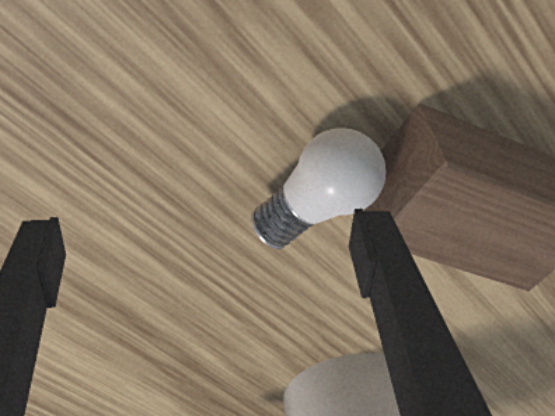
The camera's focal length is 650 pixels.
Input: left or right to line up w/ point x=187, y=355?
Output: left
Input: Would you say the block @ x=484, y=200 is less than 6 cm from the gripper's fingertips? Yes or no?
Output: No
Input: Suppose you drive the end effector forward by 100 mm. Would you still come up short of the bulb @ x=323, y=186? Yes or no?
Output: No
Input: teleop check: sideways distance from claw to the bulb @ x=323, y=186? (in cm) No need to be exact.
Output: 4 right
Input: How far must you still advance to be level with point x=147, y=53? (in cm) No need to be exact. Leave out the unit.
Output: 7
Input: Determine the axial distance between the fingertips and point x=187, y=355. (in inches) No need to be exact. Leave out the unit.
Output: 3
